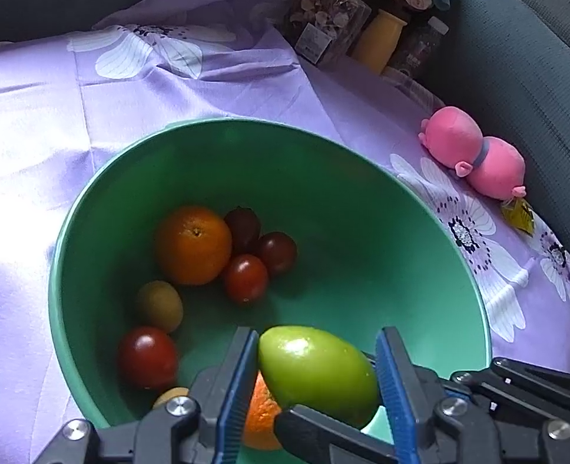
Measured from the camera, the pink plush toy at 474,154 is forty-four centimetres away.
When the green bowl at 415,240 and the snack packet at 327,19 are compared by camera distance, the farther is the snack packet.
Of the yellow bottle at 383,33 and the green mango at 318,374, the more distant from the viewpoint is the yellow bottle.
